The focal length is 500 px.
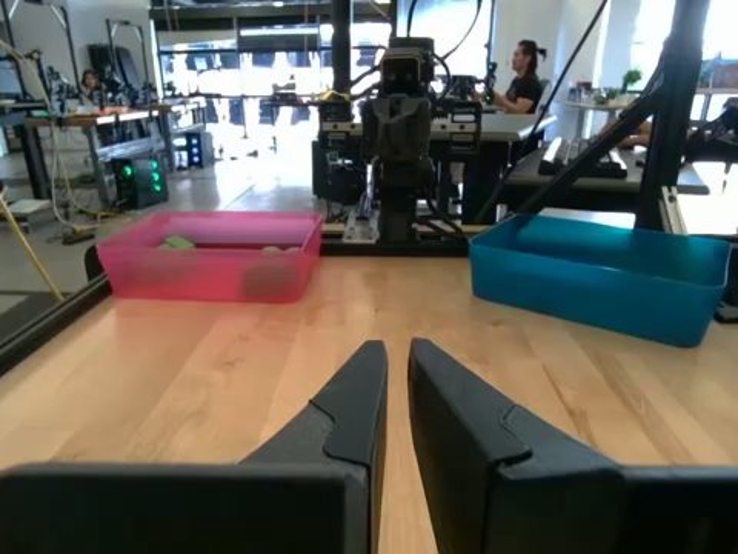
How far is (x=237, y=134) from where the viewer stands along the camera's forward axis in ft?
15.516

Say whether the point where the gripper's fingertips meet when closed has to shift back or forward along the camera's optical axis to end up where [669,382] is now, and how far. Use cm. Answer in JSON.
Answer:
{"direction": "forward", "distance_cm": 32.3}

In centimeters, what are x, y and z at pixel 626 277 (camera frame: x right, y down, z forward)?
(24.9, 0.1, 49.0)

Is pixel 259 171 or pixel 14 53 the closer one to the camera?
pixel 14 53

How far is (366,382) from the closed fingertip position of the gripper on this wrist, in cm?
2.9

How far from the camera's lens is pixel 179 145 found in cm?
478.2

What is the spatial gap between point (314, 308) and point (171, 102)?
15.155 feet

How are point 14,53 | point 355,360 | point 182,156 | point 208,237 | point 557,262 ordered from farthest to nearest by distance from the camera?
point 182,156 → point 14,53 → point 208,237 → point 557,262 → point 355,360

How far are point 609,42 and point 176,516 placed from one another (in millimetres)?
5423

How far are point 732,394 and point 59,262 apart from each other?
12.016 feet

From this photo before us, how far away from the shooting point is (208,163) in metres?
5.030

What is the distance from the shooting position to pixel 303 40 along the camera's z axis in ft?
14.274

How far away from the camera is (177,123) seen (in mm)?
4721

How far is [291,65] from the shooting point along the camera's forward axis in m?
4.422

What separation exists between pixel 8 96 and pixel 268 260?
4.393 metres

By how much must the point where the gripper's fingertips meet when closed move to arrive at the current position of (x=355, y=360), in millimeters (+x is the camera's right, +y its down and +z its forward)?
(-8, -5, -17)

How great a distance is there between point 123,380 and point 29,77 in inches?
176.53

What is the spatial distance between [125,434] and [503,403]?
364 millimetres

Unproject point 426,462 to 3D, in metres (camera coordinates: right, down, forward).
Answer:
(0.010, 0.033, 0.088)

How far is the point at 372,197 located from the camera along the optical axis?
0.762 metres

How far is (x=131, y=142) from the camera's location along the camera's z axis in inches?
176.06

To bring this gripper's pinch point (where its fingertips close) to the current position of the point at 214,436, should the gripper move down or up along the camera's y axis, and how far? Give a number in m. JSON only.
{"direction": "down", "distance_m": 0.097}

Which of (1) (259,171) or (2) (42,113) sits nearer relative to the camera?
(2) (42,113)

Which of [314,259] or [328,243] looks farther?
[328,243]

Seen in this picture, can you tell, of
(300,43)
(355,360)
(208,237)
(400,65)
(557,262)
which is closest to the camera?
(355,360)

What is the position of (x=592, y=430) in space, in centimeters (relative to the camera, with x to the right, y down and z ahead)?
(16.4, 11.3, 37.1)

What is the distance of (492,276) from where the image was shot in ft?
1.891
